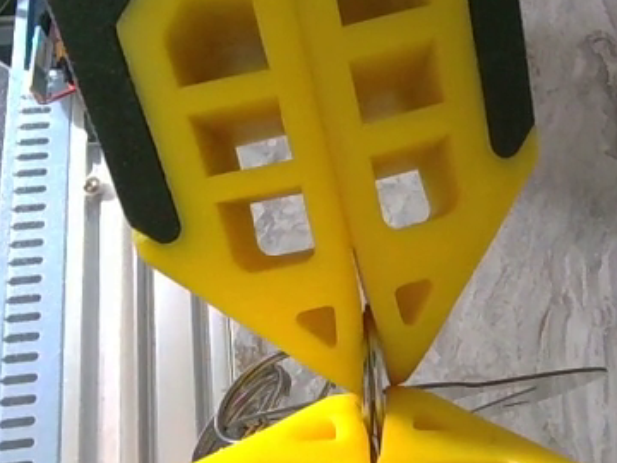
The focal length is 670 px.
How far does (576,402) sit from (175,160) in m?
0.357

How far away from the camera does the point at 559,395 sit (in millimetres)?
377

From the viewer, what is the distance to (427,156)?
3.35 inches

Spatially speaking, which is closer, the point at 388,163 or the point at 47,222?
the point at 388,163

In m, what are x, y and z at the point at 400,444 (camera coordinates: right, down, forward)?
(0.010, 0.024, 0.077)

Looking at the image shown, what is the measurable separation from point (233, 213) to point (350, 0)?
30 mm

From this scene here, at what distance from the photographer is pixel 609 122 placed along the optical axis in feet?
1.428

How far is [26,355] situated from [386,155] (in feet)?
1.148

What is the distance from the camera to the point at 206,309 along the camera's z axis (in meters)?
0.390

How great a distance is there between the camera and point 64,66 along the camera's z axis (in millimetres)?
430

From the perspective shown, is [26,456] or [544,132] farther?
[544,132]

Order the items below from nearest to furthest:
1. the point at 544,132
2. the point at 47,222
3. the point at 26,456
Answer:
the point at 26,456
the point at 47,222
the point at 544,132

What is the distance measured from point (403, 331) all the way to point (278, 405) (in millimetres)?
296

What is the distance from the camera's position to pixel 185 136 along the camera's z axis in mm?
78

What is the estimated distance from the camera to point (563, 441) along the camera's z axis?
36.9 centimetres

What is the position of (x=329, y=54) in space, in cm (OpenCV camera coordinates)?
(0.2, -2.0, 7.5)

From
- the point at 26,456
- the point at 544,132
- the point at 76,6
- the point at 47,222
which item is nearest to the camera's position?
the point at 76,6

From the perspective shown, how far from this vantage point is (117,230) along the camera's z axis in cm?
40.5

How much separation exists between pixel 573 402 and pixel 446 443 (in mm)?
336

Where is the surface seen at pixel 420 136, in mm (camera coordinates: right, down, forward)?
(13, -11, 79)

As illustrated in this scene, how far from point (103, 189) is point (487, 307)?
0.240m

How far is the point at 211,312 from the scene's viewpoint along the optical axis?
38.9 cm
